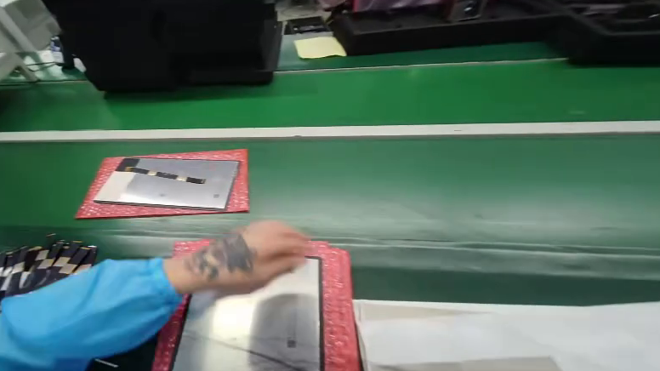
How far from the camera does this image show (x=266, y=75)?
697mm

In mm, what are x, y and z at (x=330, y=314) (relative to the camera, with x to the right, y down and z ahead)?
(4, 181, 275)

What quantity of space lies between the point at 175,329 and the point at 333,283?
0.19 metres

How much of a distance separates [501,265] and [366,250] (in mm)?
160

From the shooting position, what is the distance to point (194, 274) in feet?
0.61

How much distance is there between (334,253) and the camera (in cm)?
33.3

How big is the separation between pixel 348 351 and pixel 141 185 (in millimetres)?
437

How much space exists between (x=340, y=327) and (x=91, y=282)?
24.9 centimetres

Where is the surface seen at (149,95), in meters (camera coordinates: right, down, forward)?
(-0.484, -0.340, 0.668)

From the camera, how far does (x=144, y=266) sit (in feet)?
0.58

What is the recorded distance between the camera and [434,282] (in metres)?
0.38

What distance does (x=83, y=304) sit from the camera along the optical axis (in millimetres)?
133

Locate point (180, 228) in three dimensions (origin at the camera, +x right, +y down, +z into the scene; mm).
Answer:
(-224, 83, 357)

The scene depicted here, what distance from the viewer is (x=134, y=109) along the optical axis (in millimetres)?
654

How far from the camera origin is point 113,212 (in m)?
0.35

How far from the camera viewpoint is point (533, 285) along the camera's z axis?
40.7 centimetres
